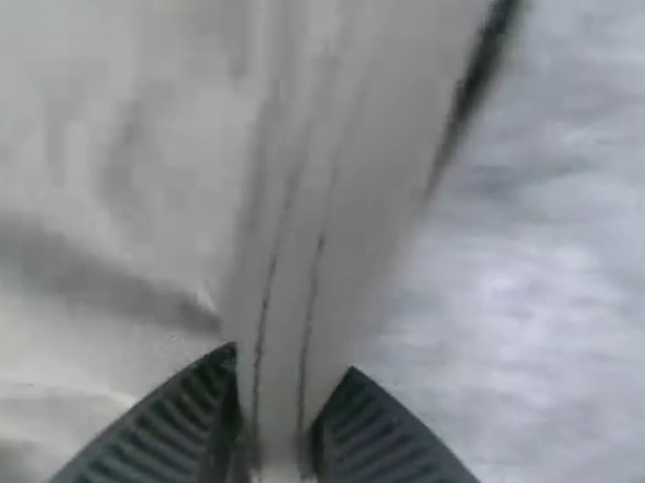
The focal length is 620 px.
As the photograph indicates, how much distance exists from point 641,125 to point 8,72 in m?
0.128

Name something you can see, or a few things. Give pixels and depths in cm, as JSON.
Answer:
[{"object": "olive shirt", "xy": [143, 172], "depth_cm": 13.4}]

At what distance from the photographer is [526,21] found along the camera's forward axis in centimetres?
12.0

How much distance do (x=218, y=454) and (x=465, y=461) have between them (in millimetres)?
95

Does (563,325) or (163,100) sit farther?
(563,325)

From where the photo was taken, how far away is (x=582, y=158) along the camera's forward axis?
0.132 m

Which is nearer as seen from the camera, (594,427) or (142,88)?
(142,88)

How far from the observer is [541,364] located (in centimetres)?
15.7

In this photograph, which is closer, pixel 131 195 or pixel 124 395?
pixel 131 195

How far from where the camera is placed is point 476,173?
134 millimetres

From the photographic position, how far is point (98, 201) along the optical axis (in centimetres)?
13.6

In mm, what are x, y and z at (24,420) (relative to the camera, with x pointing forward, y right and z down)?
(161, -78, 47)

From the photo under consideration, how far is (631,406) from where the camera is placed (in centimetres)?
16.2

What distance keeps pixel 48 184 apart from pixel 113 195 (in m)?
0.014

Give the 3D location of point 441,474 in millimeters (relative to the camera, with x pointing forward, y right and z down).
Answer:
(91, 18, 34)

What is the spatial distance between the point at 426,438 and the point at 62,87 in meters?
0.097

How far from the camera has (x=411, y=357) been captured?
15.6 centimetres

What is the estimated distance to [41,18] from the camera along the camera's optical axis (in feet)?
0.391
